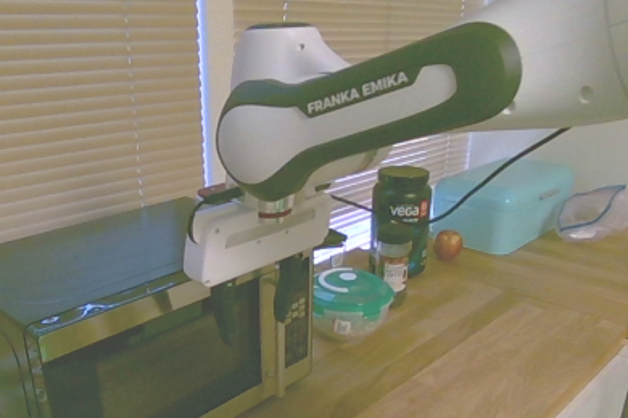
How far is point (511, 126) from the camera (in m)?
0.442
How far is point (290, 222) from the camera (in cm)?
74.0
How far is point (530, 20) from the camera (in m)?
0.405
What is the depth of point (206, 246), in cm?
65.8
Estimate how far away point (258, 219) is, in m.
0.696
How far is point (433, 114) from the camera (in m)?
0.434
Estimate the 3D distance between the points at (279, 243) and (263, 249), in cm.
2.5
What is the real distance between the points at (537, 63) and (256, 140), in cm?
21.0
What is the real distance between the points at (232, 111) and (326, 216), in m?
0.269
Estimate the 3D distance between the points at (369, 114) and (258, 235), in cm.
26.7
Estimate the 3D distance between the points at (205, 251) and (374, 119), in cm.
25.6
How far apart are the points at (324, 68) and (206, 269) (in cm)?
22.9
